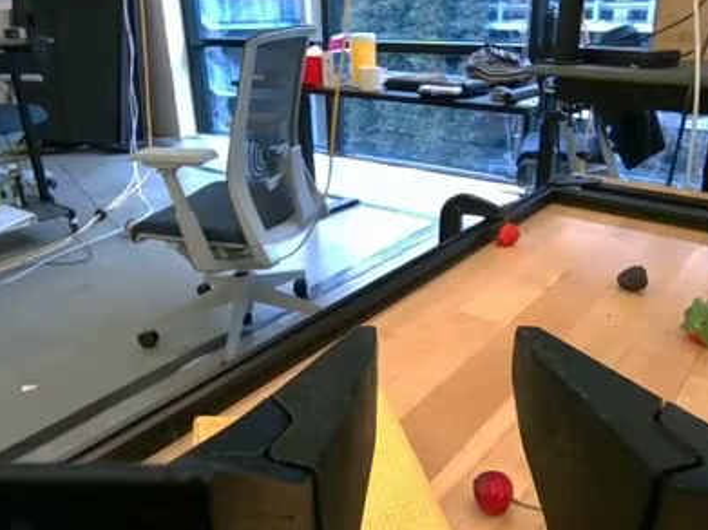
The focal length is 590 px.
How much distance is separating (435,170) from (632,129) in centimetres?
138.3

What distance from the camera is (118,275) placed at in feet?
8.839

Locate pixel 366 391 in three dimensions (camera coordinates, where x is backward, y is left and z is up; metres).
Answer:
(-0.089, -0.002, -0.019)

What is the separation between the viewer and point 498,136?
142.32 inches

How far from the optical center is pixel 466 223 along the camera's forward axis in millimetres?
727

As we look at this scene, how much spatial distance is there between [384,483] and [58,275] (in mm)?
2745

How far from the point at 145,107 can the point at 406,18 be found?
1.986 meters

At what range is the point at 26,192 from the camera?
345.5cm

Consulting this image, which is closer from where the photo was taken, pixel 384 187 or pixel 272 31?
pixel 272 31

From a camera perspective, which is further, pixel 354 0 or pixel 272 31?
pixel 354 0

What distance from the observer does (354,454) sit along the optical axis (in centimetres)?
8.2

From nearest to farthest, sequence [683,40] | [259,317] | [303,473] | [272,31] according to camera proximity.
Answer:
[303,473]
[683,40]
[272,31]
[259,317]

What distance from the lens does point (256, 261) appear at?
1.802 metres

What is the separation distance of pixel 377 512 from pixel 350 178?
12.430 ft

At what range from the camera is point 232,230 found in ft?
5.937

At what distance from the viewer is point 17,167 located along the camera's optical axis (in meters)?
3.413

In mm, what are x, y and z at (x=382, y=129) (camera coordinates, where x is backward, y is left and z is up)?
(-4038, -206, 943)

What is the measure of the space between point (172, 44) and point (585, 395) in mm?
4766

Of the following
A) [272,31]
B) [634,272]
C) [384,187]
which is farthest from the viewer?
[384,187]

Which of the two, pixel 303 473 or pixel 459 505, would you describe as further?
pixel 459 505

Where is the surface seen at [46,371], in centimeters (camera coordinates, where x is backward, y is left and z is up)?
(-200.3, 101.5, -35.3)

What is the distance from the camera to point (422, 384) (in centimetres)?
42.7

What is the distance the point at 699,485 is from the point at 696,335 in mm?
473
